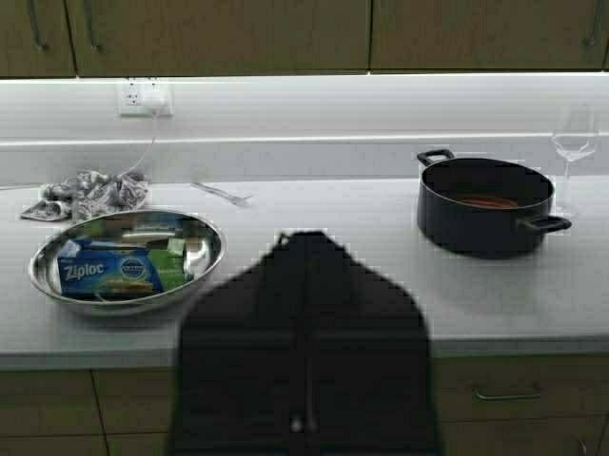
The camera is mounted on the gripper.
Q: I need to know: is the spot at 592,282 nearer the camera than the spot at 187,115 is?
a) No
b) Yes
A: b) Yes
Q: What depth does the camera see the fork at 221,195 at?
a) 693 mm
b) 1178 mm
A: b) 1178 mm
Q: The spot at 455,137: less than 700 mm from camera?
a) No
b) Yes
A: a) No
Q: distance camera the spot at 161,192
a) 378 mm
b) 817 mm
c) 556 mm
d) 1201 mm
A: d) 1201 mm
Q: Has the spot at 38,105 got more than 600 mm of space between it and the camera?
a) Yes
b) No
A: a) Yes
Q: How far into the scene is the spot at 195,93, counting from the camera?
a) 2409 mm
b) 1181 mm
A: b) 1181 mm
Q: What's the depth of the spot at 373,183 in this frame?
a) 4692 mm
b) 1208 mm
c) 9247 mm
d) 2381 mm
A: b) 1208 mm
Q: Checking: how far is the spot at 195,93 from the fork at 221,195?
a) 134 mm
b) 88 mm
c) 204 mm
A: c) 204 mm
